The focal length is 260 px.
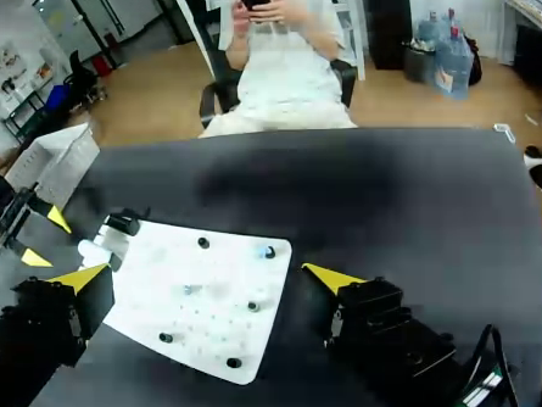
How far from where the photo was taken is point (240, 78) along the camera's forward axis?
3.164 feet

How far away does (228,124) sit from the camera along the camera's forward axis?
30.09 inches

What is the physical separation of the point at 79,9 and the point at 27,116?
213.0cm

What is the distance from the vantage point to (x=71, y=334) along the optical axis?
5.5 cm

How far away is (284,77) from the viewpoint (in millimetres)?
820

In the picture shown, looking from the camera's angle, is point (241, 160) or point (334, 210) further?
point (241, 160)

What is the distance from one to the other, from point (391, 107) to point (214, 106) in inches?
46.78

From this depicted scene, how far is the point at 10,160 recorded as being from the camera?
58.64 inches

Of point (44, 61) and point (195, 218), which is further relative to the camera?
point (44, 61)

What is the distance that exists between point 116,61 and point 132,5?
1.20 m

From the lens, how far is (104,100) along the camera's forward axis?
2.72 meters

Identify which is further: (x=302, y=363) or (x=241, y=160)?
(x=241, y=160)

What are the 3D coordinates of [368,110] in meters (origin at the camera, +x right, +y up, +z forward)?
(0.647, 0.566, 1.495)

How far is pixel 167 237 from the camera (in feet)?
1.05

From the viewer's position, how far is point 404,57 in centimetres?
151.2

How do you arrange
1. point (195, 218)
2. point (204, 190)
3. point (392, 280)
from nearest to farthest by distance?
1. point (392, 280)
2. point (195, 218)
3. point (204, 190)

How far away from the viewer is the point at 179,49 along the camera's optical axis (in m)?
3.10

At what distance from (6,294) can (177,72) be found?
286.8 cm

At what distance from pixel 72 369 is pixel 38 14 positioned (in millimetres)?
5686

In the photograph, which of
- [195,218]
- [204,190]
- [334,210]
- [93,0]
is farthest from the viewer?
[93,0]

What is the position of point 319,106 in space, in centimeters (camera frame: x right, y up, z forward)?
(16.6, 30.3, 77.9)

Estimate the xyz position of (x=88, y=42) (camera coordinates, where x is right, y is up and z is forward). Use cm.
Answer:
(-313.9, 291.1, 307.3)

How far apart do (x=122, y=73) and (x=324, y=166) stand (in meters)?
4.26
